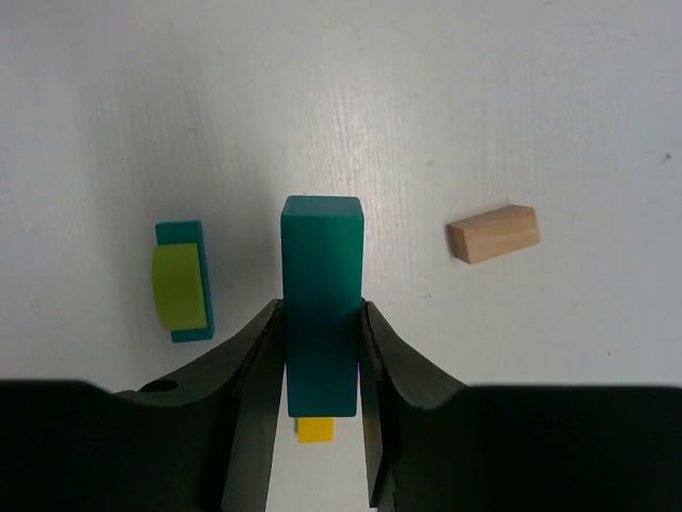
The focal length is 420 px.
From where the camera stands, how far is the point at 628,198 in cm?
29.9

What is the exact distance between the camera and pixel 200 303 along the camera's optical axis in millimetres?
241

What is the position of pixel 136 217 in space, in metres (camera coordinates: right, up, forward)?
(-0.126, 0.028, 0.256)

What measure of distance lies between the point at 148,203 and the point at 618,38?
0.325 m

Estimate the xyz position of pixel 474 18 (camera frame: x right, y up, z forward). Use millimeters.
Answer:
(84, 154, 261)

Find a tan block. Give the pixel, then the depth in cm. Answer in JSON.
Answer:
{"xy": [492, 234], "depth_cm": 26.4}

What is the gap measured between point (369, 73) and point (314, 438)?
0.801 ft

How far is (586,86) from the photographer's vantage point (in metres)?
0.280

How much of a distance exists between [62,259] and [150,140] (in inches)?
3.62

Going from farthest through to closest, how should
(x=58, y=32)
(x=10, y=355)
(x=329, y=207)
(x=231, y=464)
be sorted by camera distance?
1. (x=10, y=355)
2. (x=58, y=32)
3. (x=329, y=207)
4. (x=231, y=464)

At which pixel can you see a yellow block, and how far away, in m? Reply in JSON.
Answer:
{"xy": [317, 430], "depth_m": 0.287}

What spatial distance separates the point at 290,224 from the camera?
125 mm

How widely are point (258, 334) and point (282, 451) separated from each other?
228mm

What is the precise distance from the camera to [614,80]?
0.281 meters

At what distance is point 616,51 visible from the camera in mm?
278

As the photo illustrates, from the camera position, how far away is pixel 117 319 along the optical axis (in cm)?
26.6

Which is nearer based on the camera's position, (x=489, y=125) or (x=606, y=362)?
(x=489, y=125)

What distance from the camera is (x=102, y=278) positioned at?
0.260 m

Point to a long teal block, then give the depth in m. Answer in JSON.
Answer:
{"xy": [321, 245], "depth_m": 0.128}
